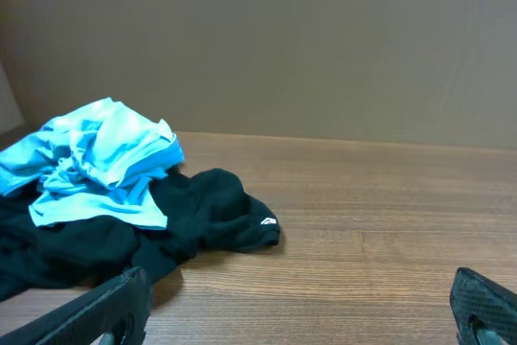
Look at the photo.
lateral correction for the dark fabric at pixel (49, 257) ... left
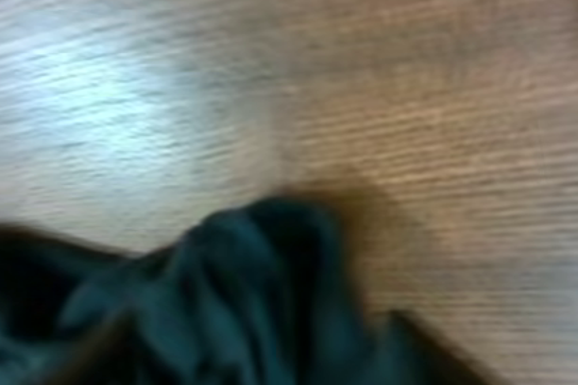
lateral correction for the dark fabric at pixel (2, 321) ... left
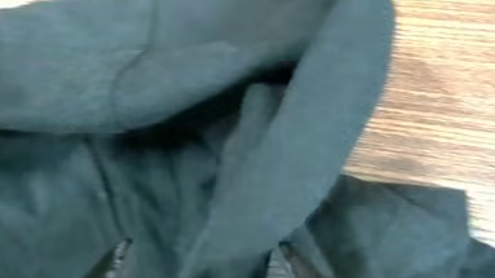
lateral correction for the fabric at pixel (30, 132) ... left
